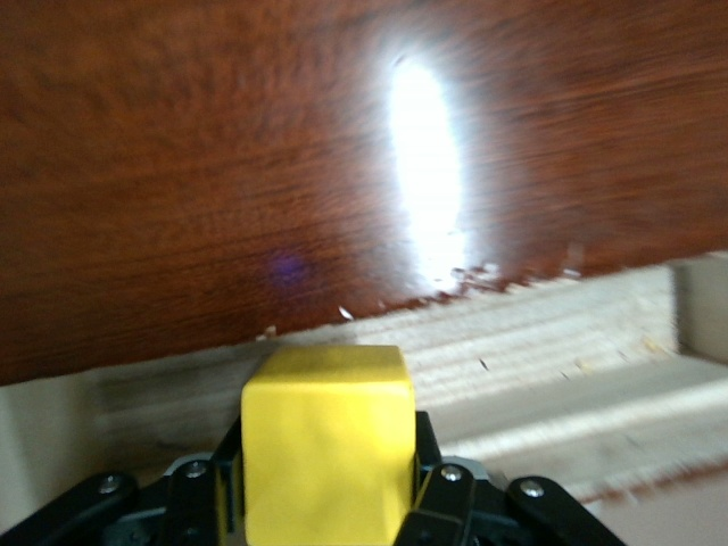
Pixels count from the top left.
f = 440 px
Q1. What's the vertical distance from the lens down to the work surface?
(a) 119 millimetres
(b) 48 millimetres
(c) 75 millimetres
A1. (a) 119 millimetres

